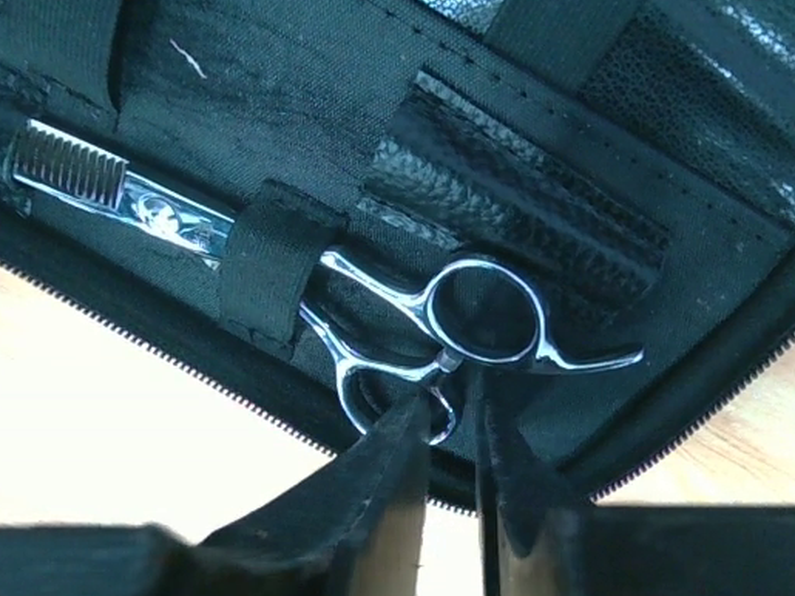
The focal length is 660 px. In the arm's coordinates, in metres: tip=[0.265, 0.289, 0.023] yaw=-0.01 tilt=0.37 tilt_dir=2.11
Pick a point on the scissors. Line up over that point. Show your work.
Scissors: at (534, 358)
Where the gripper would land: (450, 411)
Offset right in the image ≈ 0.019 m
Offset up in the image ≈ 0.018 m
Image right, in the arm's axes = (cos(yaw), sin(yaw)) = (cos(-0.01), sin(-0.01)) = (1.000, -0.010)
Image up, in the arm's axes = (-sin(yaw), cos(yaw)) = (0.010, 1.000)
Move = offset right * image right + offset up * image up = 0.019 * (1.000, -0.010) + 0.018 * (0.010, 1.000) = (0.019, 0.018) m
Target = tip + move = (0.265, 0.289) + (0.019, 0.018) = (0.284, 0.307) m
Distance to move = sqrt(0.019^2 + 0.018^2) = 0.026 m
Lined up before moving (within 0.02 m)? 0.026 >= 0.02, so no
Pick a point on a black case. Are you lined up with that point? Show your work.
Black case: at (663, 130)
Where the gripper would land: (450, 411)
Offset right in the image ≈ 0.038 m
Offset up in the image ≈ 0.063 m
Image right, in the arm's axes = (cos(yaw), sin(yaw)) = (cos(-0.01), sin(-0.01)) = (1.000, -0.010)
Image up, in the arm's axes = (-sin(yaw), cos(yaw)) = (0.010, 1.000)
Move = offset right * image right + offset up * image up = 0.038 * (1.000, -0.010) + 0.063 * (0.010, 1.000) = (0.039, 0.063) m
Target = tip + move = (0.265, 0.289) + (0.039, 0.063) = (0.304, 0.352) m
Distance to move = sqrt(0.039^2 + 0.063^2) = 0.074 m
Lined up (within 0.02 m)? 0.074 >= 0.02, so no
